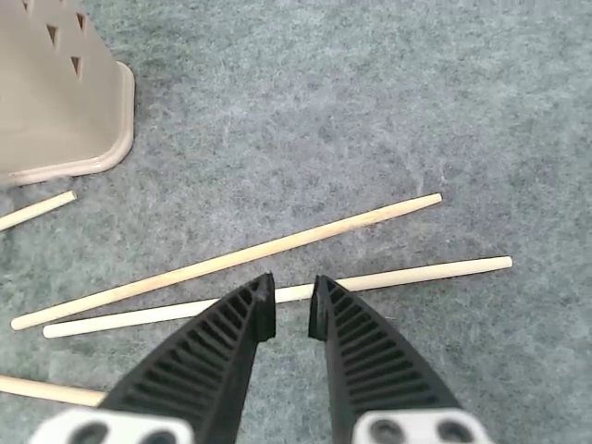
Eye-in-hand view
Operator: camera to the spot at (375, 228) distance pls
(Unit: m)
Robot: 0.182 m
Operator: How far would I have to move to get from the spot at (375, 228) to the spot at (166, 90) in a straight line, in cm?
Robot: 13.6 cm
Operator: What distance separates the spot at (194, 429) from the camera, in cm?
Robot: 7.4 cm
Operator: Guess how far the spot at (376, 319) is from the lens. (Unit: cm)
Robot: 11.0 cm
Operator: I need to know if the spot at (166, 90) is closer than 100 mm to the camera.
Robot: no
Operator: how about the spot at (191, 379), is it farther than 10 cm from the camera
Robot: no
